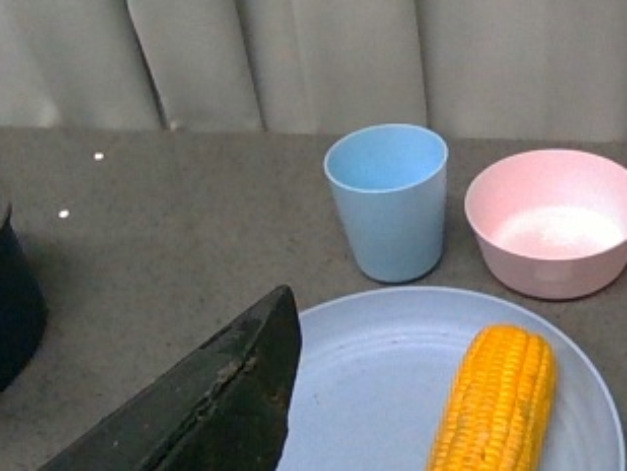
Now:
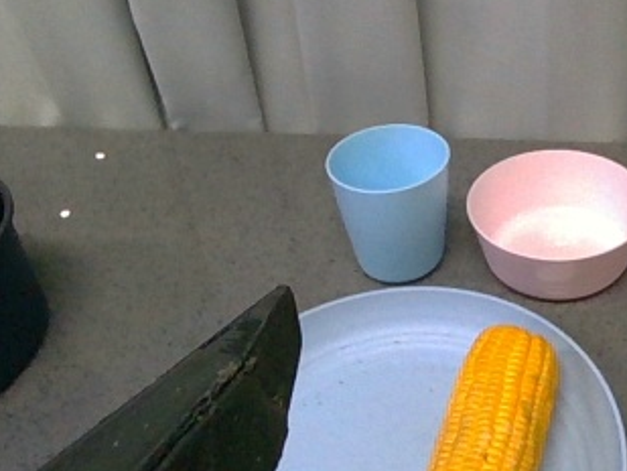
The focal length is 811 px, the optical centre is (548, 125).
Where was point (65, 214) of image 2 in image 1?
[64, 214]
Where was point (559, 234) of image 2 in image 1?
[557, 233]
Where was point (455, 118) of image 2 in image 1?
[453, 118]
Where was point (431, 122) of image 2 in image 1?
[429, 122]
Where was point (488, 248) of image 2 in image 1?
[486, 248]
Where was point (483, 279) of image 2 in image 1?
[482, 278]
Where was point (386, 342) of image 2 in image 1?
[384, 341]
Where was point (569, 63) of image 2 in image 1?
[567, 63]
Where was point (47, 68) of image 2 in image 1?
[46, 68]
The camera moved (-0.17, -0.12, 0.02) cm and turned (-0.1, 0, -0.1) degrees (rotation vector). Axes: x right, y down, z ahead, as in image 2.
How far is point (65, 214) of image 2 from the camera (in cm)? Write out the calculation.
Match in image 1: (64, 214)
Lens distortion: small
Corrected for the turn = (64, 214) rotated by (0.1, 0, 0.1) degrees = (64, 212)
Disparity in y = 212 − 214 = -2 px, too small to triangulate
Estimated depth ≈ 60.1 cm
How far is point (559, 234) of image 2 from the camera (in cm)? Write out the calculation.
Match in image 1: (557, 233)
Lens distortion: small
Corrected for the turn = (557, 233) rotated by (0.1, 0, 0.1) degrees = (557, 232)
Disparity in x = 557 − 559 = -2 px, too small to triangulate
Estimated depth ≈ 57.6 cm
